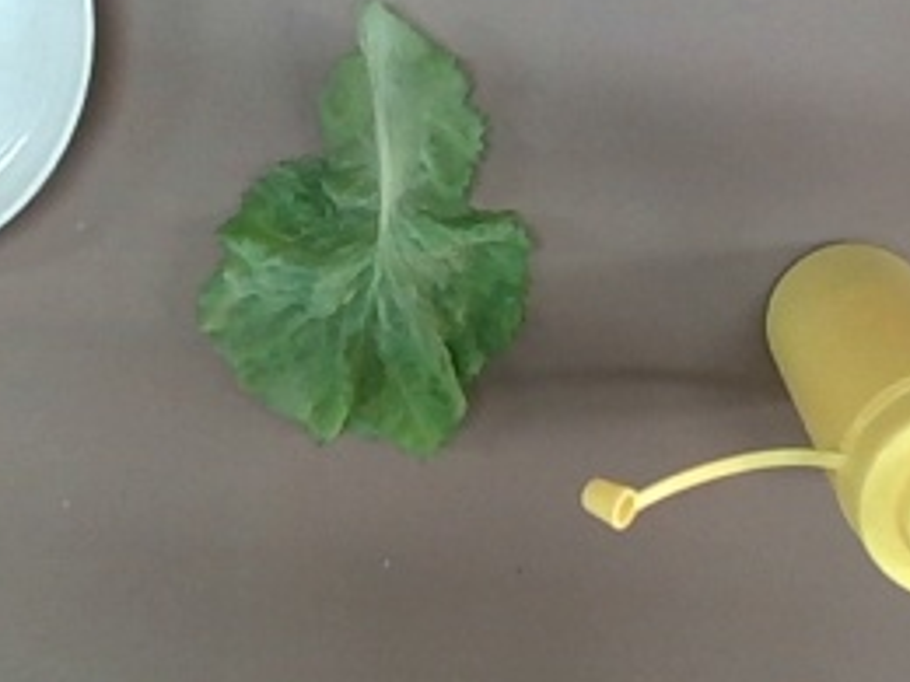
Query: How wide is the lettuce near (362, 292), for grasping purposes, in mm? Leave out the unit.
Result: 110
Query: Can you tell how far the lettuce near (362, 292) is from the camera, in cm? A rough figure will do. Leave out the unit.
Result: 51
